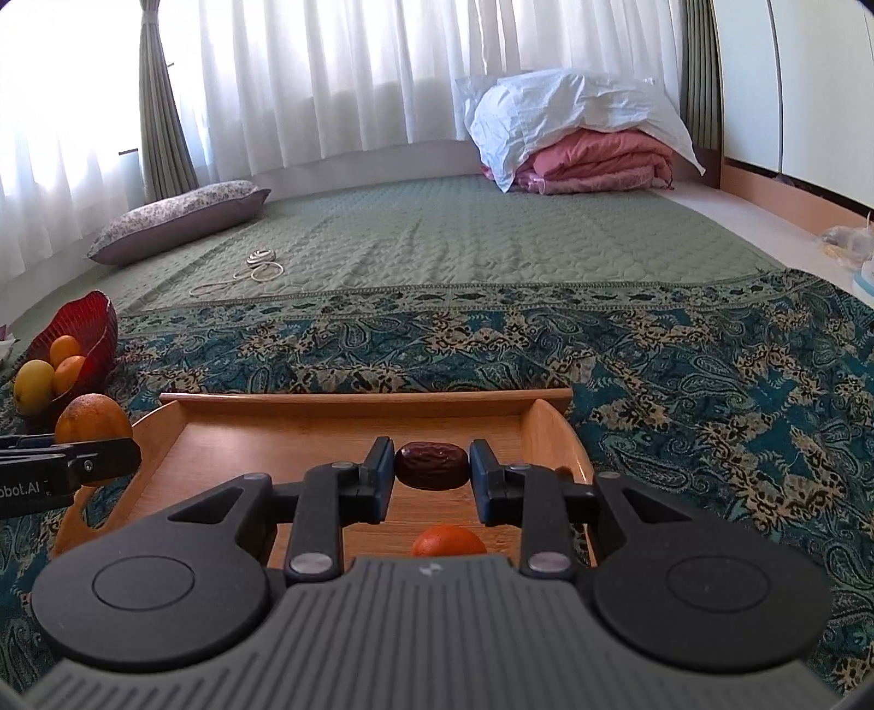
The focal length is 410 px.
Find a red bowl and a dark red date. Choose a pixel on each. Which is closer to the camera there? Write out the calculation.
Red bowl: at (89, 319), depth ≈ 45.3 cm
Dark red date: at (423, 464), depth ≈ 12.6 cm
Depths: 12.6 < 45.3
Answer: dark red date
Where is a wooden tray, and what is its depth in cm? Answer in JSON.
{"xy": [198, 442], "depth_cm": 30.7}
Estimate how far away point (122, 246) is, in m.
1.021
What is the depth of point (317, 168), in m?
1.491
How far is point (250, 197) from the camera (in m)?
1.168
